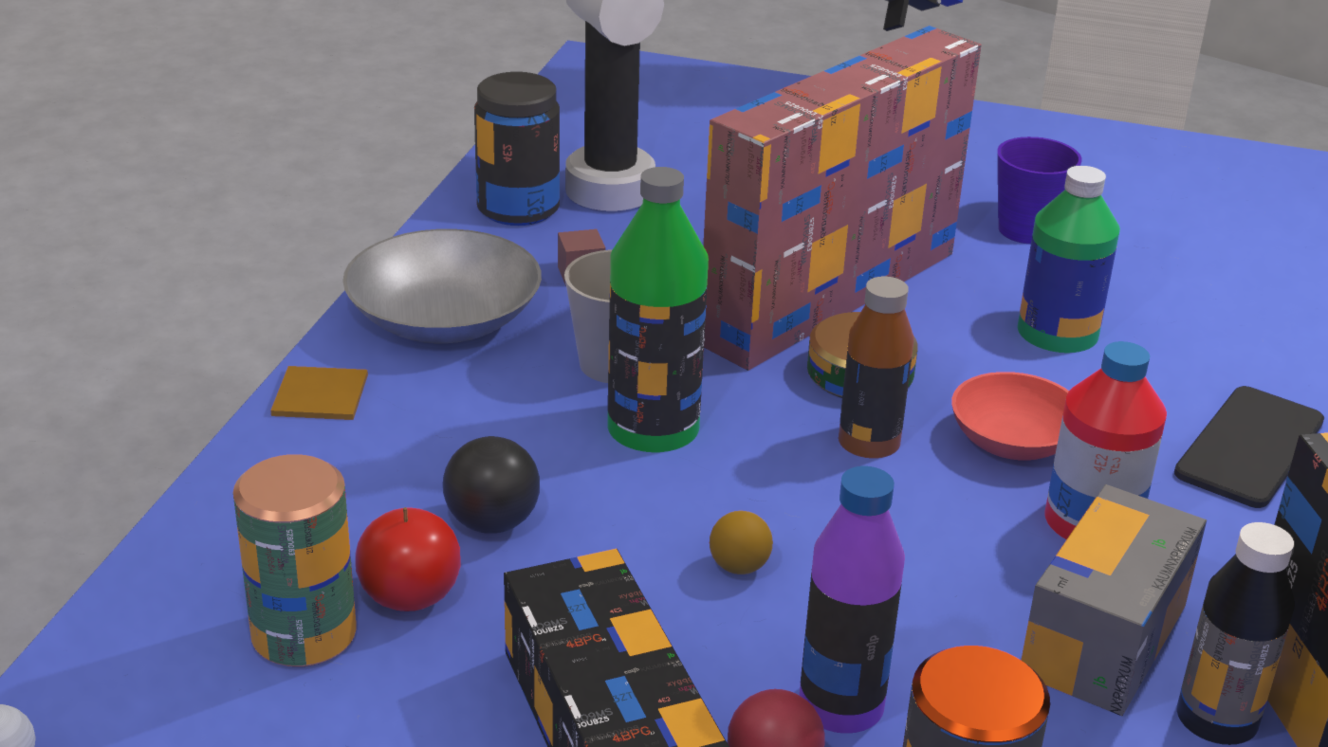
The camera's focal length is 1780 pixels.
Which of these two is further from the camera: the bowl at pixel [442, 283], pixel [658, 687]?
bowl at pixel [442, 283]

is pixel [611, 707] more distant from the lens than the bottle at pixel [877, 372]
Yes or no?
No.

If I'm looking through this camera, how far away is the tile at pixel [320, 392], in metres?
1.36

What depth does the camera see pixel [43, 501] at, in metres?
2.55

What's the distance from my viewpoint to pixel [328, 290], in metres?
3.06

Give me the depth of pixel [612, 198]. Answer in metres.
1.62

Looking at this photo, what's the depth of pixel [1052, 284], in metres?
1.42

